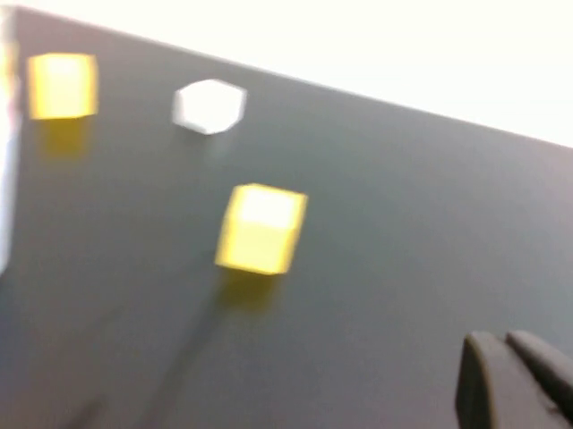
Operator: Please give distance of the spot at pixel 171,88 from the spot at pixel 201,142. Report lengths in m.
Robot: 0.100 m.
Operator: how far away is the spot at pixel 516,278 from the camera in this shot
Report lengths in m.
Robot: 0.372 m.
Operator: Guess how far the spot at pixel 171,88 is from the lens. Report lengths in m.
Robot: 0.511 m.
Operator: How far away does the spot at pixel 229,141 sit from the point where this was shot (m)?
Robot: 0.452 m.
